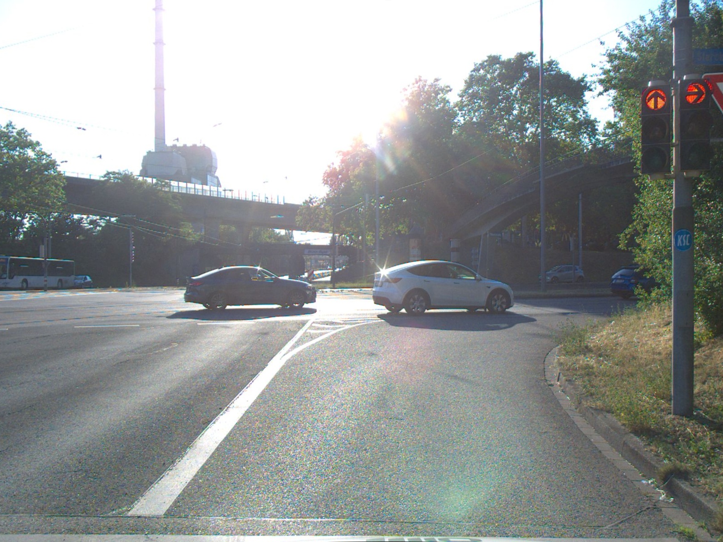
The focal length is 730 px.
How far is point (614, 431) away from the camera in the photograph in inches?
265

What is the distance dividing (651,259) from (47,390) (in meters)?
11.0

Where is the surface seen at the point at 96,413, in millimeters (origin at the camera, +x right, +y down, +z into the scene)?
(-2767, 1414, 7719)

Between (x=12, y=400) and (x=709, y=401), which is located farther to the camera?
(x=12, y=400)

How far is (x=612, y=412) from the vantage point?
23.5ft

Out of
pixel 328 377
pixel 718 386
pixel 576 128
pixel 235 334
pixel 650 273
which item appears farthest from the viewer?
pixel 576 128

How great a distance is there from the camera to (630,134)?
11.8m

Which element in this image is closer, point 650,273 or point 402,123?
point 650,273

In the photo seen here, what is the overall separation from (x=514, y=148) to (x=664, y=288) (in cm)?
6201

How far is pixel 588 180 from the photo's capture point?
43878 mm

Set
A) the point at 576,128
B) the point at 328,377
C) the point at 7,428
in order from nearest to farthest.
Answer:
the point at 7,428 → the point at 328,377 → the point at 576,128

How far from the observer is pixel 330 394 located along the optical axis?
28.3 ft

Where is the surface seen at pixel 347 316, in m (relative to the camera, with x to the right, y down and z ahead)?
(-0.41, 1.29, 21.82)

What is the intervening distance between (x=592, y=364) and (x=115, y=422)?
6426mm

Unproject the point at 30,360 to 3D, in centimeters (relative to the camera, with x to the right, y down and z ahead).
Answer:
(-538, 138, 1205)

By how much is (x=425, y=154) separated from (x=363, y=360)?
65.4 m

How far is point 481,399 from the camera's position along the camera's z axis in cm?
850

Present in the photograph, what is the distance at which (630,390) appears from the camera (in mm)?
7918

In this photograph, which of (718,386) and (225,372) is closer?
(718,386)

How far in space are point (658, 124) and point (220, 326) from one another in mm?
13428

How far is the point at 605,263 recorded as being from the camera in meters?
75.1

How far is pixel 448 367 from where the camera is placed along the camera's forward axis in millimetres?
11206

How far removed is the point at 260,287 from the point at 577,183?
27.4 metres
